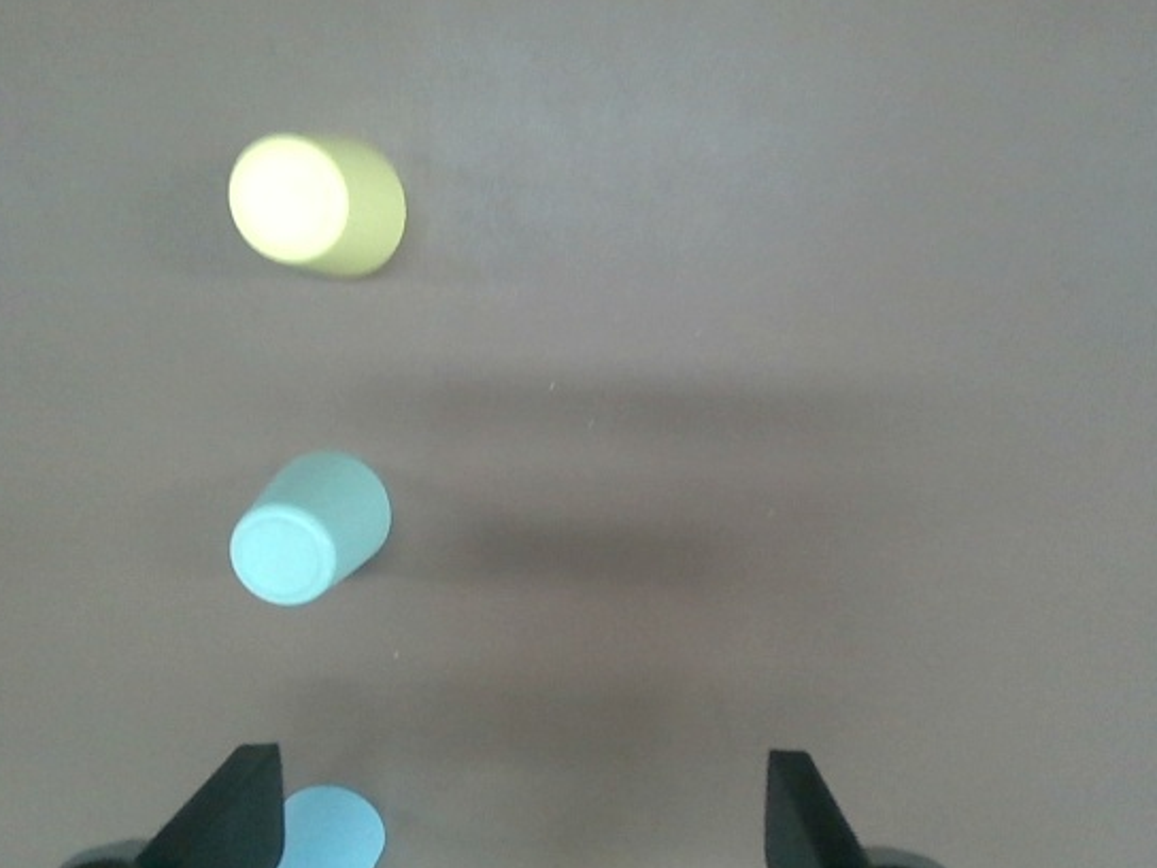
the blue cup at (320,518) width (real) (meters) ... 0.064
